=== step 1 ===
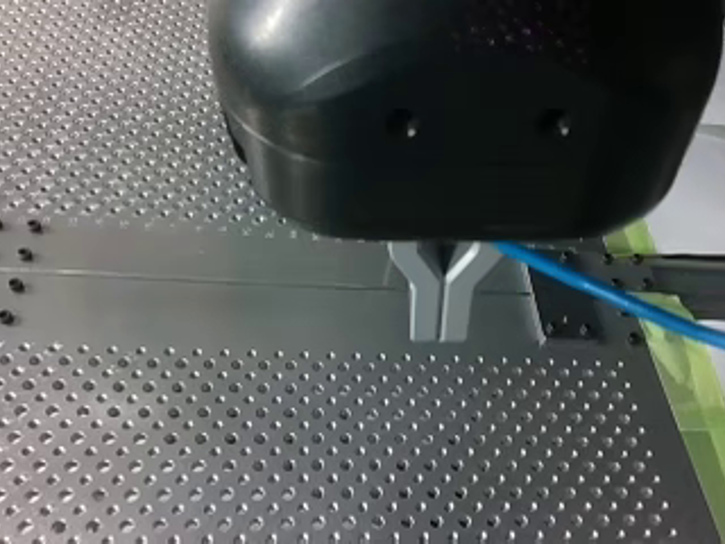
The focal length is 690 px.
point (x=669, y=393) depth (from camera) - 55 cm.
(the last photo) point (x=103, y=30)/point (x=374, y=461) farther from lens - Point (x=103, y=30).
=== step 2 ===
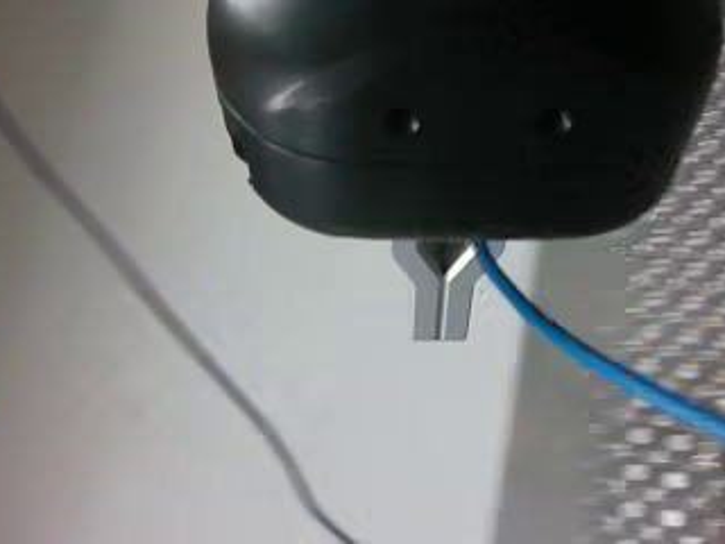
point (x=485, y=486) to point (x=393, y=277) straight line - 15 cm.
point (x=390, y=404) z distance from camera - 44 cm.
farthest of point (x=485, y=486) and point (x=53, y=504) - Point (x=53, y=504).
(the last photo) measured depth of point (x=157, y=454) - 50 cm.
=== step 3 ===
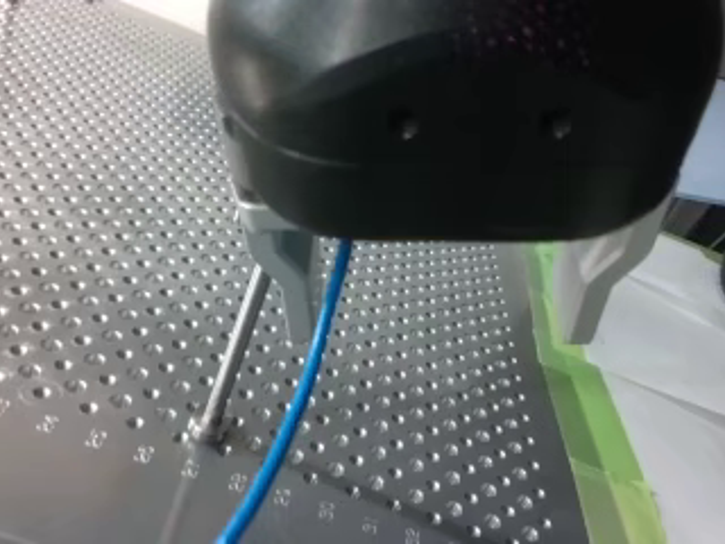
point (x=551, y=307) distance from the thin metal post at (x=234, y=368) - 34 cm.
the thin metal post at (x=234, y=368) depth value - 29 cm.
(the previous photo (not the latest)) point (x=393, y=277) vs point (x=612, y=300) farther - Point (x=393, y=277).
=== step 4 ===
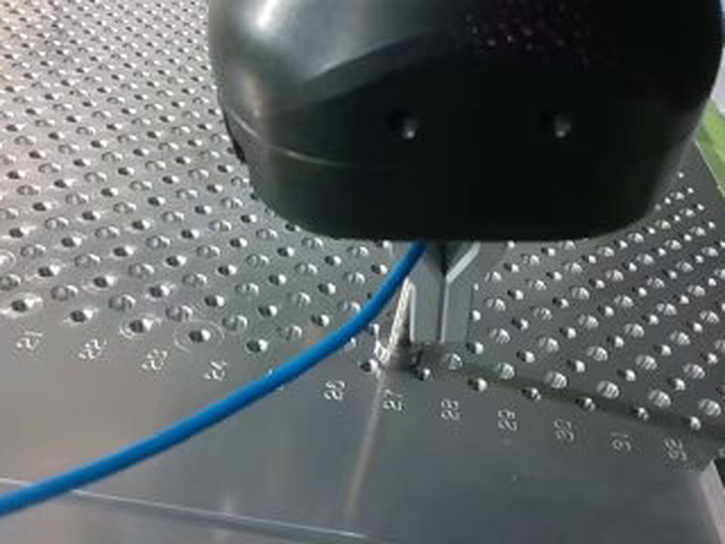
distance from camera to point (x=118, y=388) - 22 cm.
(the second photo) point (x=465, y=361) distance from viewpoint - 43 cm.
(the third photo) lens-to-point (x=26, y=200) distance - 41 cm.
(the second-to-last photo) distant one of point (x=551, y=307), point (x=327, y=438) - Point (x=551, y=307).
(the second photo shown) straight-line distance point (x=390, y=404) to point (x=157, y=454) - 18 cm.
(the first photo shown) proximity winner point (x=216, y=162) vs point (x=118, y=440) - Point (x=118, y=440).
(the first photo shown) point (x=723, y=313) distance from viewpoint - 62 cm.
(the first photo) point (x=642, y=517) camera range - 48 cm.
